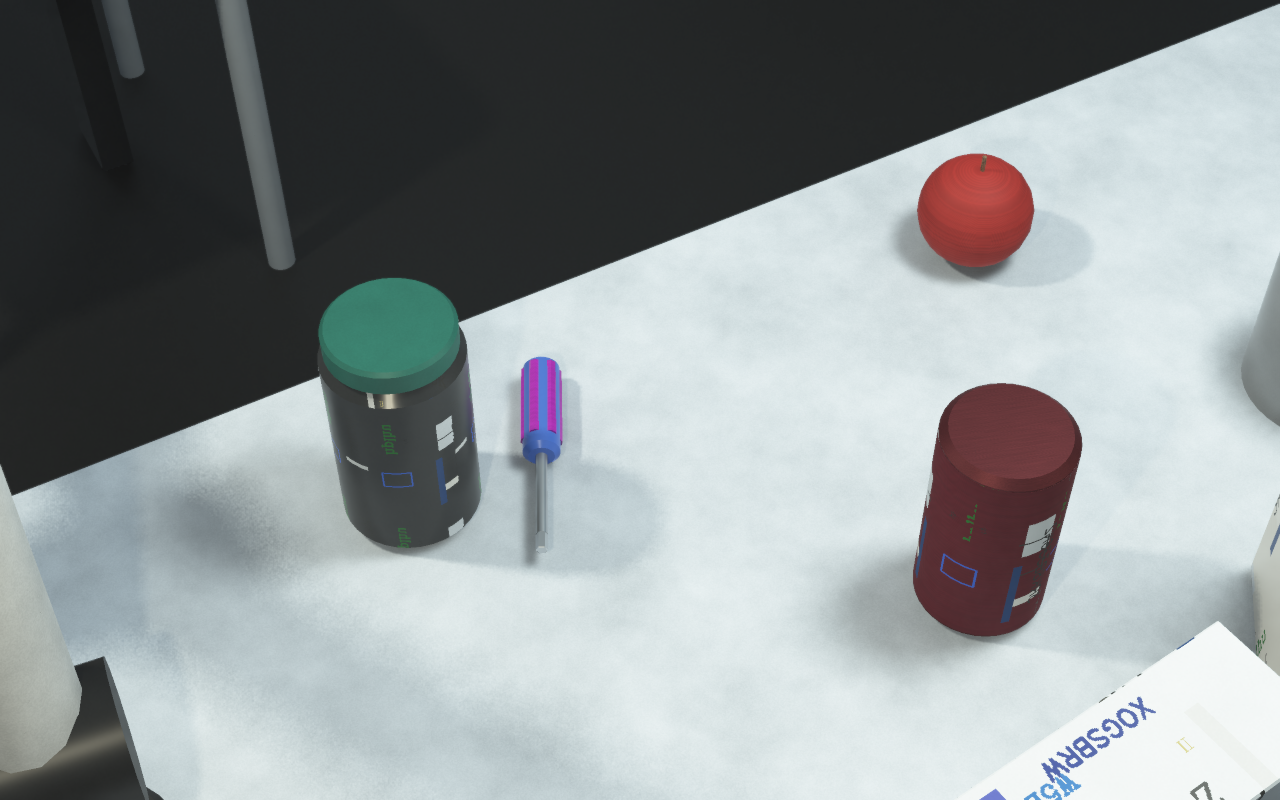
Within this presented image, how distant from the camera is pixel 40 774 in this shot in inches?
29.18

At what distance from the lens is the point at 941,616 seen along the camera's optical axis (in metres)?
0.949

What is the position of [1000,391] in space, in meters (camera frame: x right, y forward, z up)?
(0.169, 0.898, 0.004)

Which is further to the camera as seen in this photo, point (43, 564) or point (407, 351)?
point (43, 564)

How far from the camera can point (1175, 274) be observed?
44.20 inches

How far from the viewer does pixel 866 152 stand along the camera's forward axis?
2123mm

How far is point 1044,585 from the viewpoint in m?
0.942

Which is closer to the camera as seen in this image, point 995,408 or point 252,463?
point 995,408

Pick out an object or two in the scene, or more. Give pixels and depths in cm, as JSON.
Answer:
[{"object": "can", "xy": [995, 507], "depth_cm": 87.3}, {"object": "jar", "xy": [400, 411], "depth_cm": 90.5}]

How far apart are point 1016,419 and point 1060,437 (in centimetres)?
2.2

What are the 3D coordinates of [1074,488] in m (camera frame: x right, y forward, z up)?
(0.230, 1.016, -0.047)

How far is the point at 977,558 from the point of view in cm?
90.4

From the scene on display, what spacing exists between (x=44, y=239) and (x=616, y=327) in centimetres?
113.0

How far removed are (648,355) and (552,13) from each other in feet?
4.236

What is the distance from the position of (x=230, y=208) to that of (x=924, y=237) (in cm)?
113.2

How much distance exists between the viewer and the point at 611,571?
3.215 feet

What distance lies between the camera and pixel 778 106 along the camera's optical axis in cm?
217.5

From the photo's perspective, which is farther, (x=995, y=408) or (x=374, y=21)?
(x=374, y=21)
